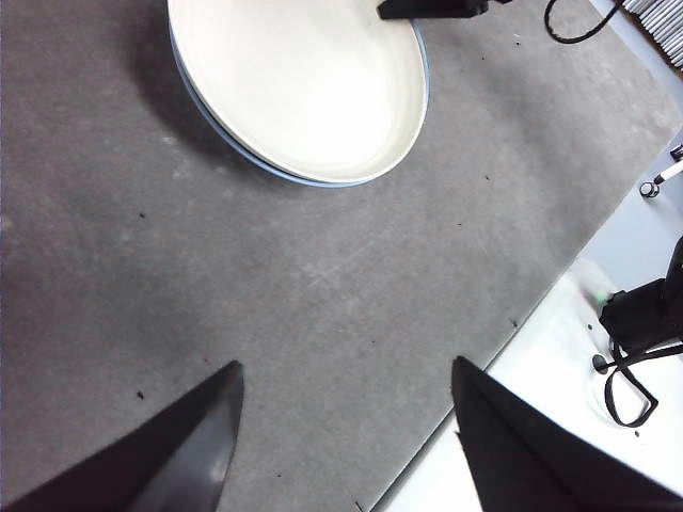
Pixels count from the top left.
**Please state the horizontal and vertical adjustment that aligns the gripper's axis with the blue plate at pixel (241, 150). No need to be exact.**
Left: 76 millimetres, then up: 22 millimetres.

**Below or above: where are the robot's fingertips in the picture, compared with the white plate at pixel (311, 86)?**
Below.

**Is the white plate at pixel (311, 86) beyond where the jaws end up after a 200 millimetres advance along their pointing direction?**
Yes.

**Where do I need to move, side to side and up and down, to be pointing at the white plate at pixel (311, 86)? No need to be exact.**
Left: 32 millimetres, then up: 62 millimetres.

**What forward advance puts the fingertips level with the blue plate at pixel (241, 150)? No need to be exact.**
238 millimetres.

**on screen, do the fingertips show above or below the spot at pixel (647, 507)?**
Above.

